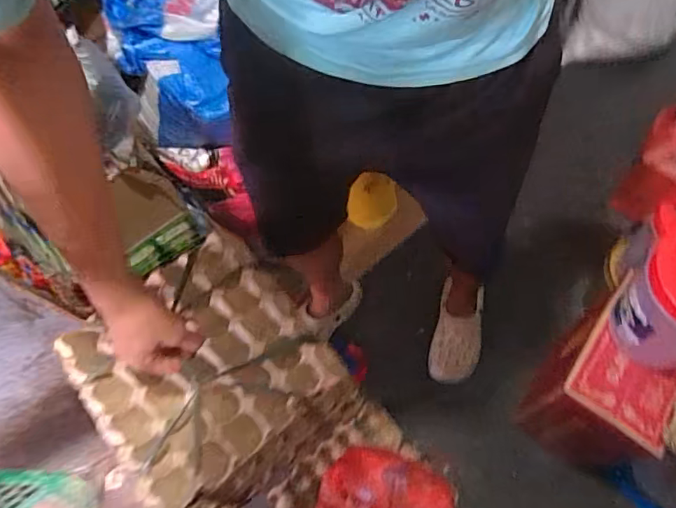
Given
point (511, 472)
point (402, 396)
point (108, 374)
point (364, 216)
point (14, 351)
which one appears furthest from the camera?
point (364, 216)

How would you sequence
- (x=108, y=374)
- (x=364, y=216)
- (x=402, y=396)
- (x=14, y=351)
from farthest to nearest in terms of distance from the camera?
1. (x=364, y=216)
2. (x=402, y=396)
3. (x=14, y=351)
4. (x=108, y=374)

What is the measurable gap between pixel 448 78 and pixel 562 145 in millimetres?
1042

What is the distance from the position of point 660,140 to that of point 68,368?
50.76 inches

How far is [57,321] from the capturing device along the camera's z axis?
754 millimetres

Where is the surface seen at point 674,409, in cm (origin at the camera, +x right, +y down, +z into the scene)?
(52.5, 24.2, 72.9)

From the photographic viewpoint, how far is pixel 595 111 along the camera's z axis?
4.679 feet

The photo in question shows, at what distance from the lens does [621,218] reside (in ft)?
4.10

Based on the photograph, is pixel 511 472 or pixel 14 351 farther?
pixel 511 472

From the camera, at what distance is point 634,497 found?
97.1 cm

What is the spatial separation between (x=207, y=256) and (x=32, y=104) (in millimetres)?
371

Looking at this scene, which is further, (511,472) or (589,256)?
(589,256)

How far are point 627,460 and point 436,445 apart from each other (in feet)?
1.32

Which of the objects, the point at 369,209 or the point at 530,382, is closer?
the point at 530,382

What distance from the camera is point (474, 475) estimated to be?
108.7 cm

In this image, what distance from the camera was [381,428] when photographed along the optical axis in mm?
1083

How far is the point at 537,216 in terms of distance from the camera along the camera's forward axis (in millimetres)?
1402

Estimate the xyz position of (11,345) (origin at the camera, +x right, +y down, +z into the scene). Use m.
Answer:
(-0.441, 0.125, 0.733)

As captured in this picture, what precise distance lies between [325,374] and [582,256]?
3.034 feet

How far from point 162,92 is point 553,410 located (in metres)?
1.05

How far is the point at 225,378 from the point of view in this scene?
0.65m

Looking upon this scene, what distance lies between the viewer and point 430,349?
3.934ft

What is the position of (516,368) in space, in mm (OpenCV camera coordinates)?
(447, 285, 1202)
